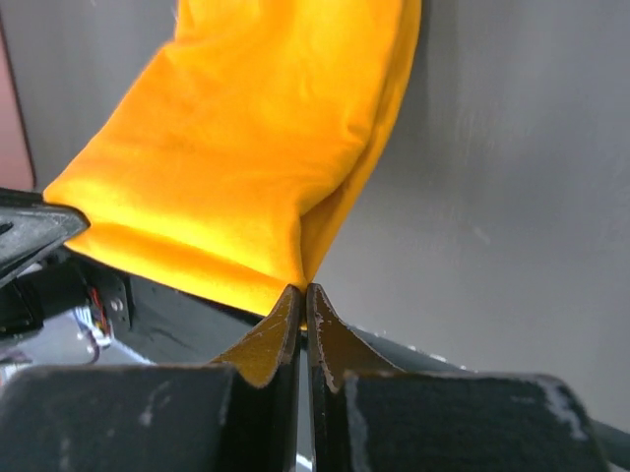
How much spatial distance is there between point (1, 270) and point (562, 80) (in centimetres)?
31.5

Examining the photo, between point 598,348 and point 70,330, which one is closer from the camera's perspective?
point 598,348

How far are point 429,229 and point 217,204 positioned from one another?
5.32 inches

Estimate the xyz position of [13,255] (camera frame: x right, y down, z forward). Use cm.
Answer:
(-17.1, 0.9, 21.5)

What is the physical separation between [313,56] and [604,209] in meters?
0.168

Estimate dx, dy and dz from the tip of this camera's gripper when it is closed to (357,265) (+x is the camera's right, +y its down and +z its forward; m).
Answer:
(0.034, -0.001, 0.127)

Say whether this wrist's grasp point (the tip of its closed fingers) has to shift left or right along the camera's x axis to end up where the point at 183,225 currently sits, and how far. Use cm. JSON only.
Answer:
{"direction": "left", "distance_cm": 5.5}

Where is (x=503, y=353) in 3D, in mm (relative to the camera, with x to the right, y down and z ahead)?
(117, 71, 237)

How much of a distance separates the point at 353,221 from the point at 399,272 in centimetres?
4.6

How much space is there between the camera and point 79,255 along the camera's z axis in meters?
0.486

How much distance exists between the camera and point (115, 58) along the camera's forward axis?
13.87 inches

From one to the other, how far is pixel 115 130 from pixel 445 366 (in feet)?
0.828

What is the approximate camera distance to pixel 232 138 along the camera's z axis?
19.5cm

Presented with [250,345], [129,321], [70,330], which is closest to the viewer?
[250,345]

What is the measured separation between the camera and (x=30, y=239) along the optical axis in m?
0.214

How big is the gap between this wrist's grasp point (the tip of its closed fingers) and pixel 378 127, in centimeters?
9.6

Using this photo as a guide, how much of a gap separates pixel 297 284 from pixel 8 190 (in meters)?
0.185

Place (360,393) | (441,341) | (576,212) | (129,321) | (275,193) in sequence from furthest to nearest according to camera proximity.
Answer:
(129,321)
(441,341)
(576,212)
(275,193)
(360,393)

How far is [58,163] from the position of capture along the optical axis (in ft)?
1.503

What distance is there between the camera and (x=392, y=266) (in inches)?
10.31

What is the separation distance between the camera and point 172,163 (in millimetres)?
191

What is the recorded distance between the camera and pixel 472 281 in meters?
0.236

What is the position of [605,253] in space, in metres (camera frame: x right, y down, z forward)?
(0.149, 0.007, 0.195)

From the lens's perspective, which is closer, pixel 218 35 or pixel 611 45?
pixel 611 45

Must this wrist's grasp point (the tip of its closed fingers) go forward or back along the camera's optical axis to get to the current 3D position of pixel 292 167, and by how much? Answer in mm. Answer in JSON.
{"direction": "forward", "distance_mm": 23}

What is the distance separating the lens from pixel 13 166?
1.552 feet

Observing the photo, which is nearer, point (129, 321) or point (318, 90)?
point (318, 90)
